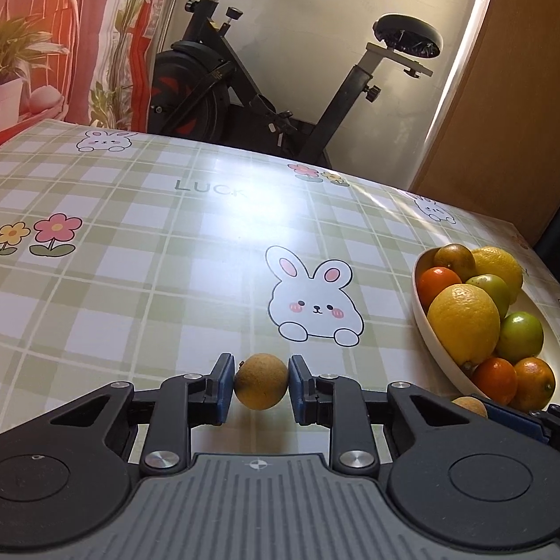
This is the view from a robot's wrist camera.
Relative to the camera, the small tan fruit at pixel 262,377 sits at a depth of 13.4 cm.
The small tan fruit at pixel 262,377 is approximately 2.2 cm in width.
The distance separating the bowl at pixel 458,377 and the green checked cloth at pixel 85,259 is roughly 25.7 cm.
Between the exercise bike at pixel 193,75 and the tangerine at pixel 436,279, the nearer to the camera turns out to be the tangerine.
